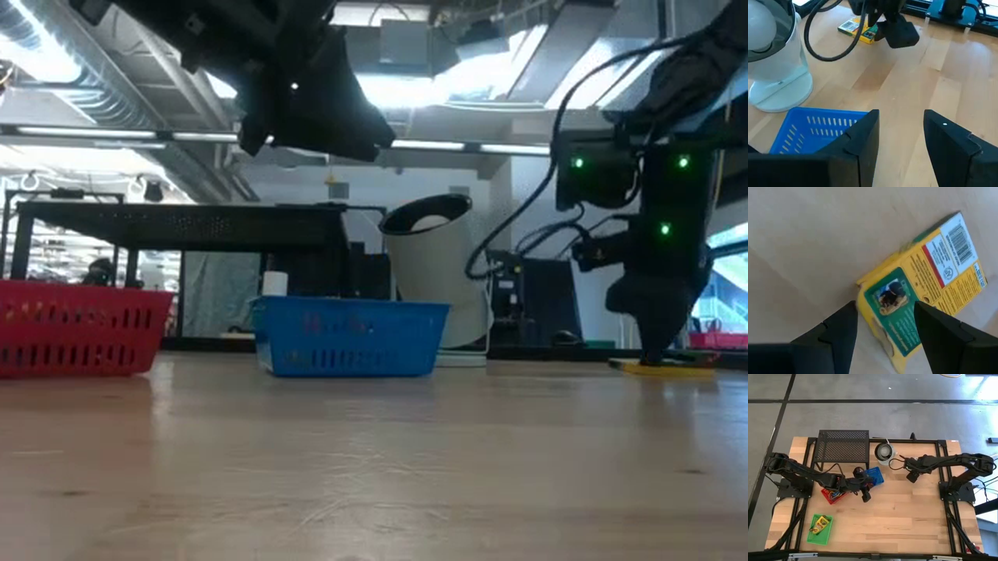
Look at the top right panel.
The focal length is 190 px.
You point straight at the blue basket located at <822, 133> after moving 9.9 centimetres left and 9.9 centimetres down.
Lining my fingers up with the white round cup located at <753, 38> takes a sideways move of 15.9 centimetres left.
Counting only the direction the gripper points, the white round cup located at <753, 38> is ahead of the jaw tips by 11.7 centimetres.
